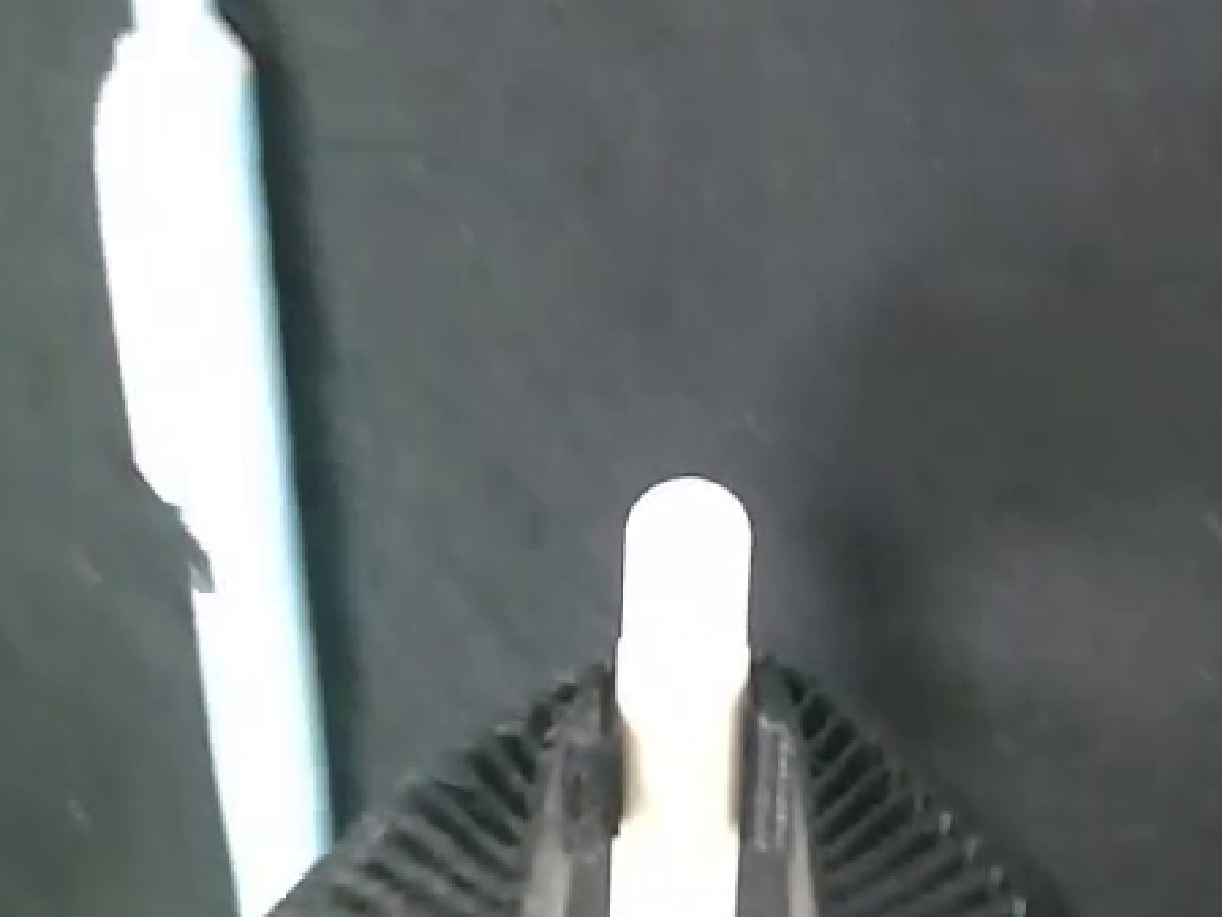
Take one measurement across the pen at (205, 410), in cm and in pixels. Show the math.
Real span ≈ 1.8 cm
Endpoints: (127, 419), (287, 402)
Apparent span = √((287 - 127)² + (419 - 402)²) = 161 px
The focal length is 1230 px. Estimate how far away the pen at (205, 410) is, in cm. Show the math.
Distance = focal length · real span / apparent span = 1230 · 1.8 / 161 = 13.8 cm
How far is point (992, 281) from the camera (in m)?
0.130
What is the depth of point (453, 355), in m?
0.138
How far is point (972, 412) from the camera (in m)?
0.137
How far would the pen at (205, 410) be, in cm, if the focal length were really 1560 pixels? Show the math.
Distance = focal length · real span / apparent span = 1560 · 1.8 / 161 = 17.4 cm
